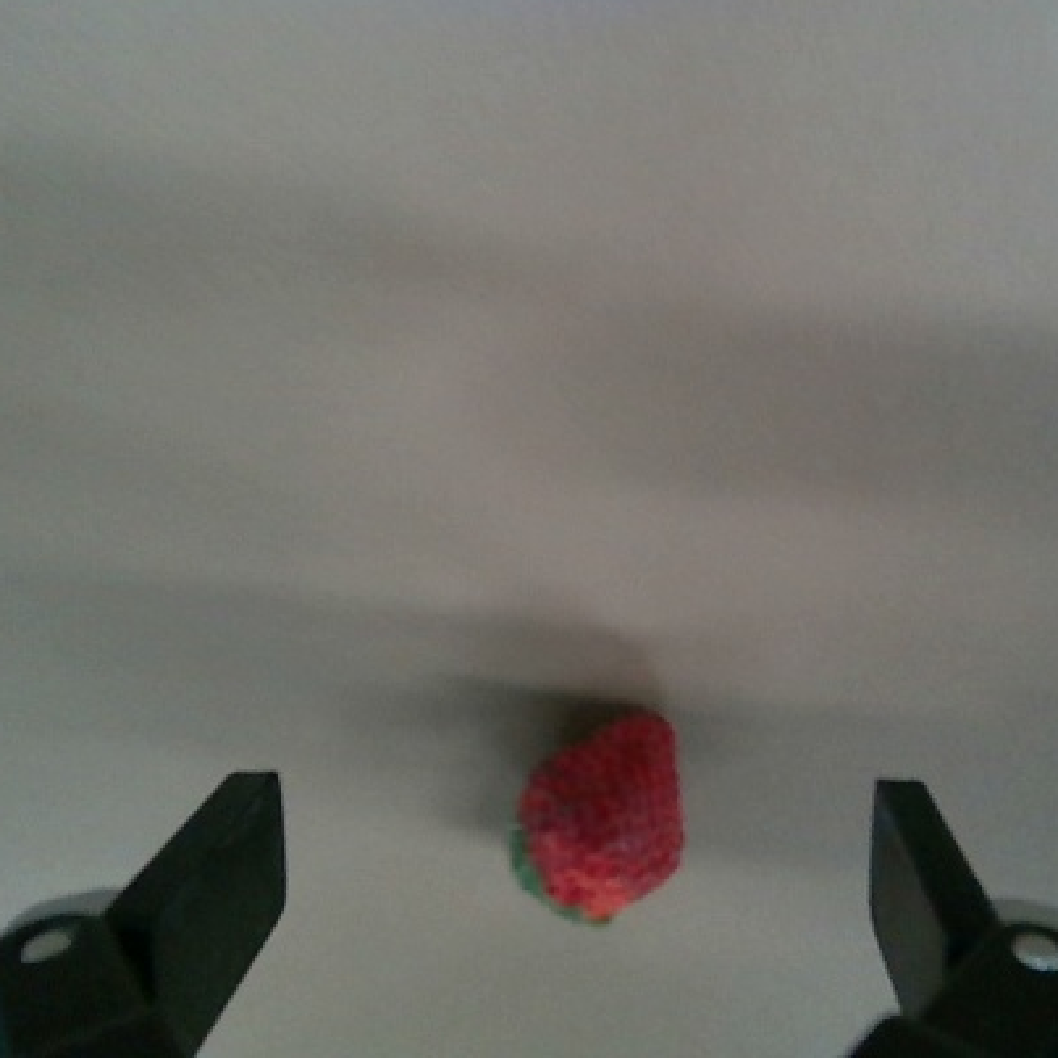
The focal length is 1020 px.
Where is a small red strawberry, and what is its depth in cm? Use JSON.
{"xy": [599, 833], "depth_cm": 18.9}
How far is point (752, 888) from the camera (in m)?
0.22
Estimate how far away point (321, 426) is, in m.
0.19
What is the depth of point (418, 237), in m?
0.18
